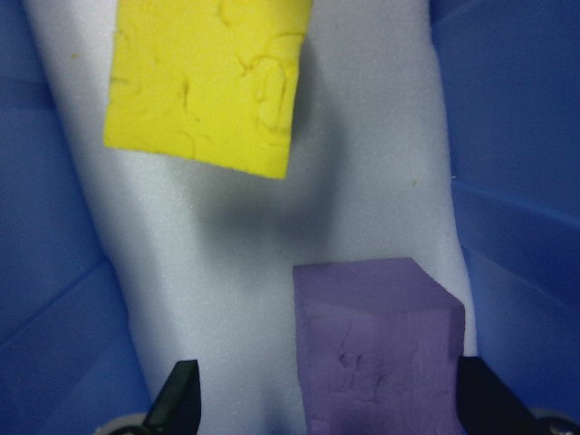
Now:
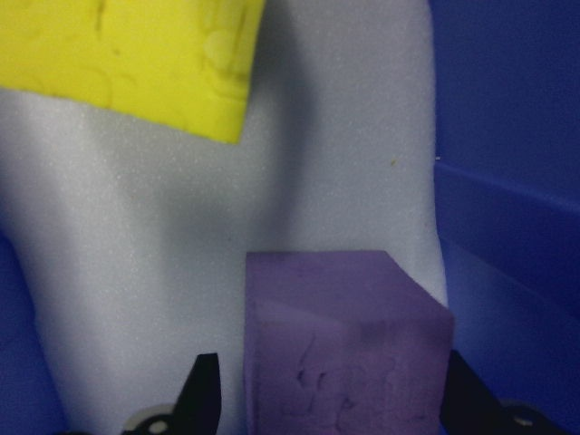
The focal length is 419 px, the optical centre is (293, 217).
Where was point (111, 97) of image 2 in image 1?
[194, 151]
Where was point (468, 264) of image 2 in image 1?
[486, 266]
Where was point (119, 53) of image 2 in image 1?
[199, 121]
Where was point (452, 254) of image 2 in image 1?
[472, 259]
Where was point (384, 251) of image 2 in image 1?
[410, 258]
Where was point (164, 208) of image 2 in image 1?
[227, 230]
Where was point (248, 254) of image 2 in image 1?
[295, 266]
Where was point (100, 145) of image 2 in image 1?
[176, 182]
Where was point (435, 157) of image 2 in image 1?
[451, 176]
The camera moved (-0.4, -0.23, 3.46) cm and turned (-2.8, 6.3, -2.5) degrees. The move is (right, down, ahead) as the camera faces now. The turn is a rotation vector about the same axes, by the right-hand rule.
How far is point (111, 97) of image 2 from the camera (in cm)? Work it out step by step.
Match in image 1: (194, 151)
Lens distortion: small
Corrected for the turn = (194, 151) rotated by (2.8, -6.3, 2.5) degrees = (146, 122)
Parallax in x = 146 - 111 = 35 px
Pixels from centre = 146 - 293 = -147 px
Depth = (focal length × move right - pixels from centre × move ahead) / parallax = (419 × (-0.4) - (-147) × 3.46) / 35 = (-167.6 - (-508.62)) / 35 = 341.02 / 35 = 9.7 cm
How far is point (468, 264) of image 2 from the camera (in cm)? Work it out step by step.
Match in image 1: (486, 266)
Lens distortion: small
Corrected for the turn = (486, 266) rotated by (2.8, -6.3, 2.5) degrees = (430, 251)
Parallax in x = 430 - 468 = -38 px
Pixels from centre = 430 - 293 = 137 px
Depth = (focal length × move right - pixels from centre × move ahead) / parallax = (419 × (-0.4) - 137 × 3.46) / (-38) = (-167.6 - 474.02) / (-38) = -641.62 / (-38) = 16.9 cm
